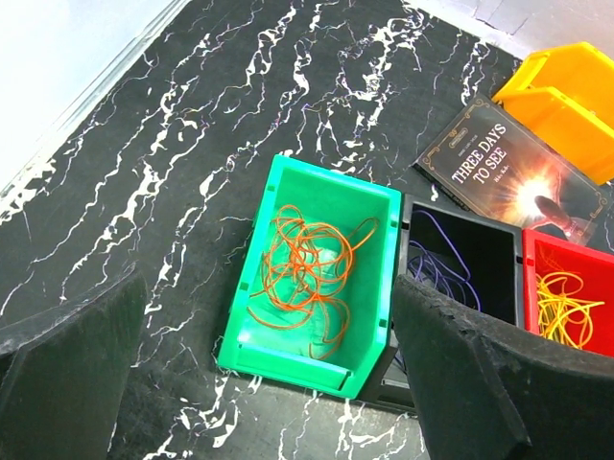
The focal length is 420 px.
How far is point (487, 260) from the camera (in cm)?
40.0
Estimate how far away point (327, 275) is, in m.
0.409
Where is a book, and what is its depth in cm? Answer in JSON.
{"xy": [492, 165], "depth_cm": 49.7}
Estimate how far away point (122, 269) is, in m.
0.384
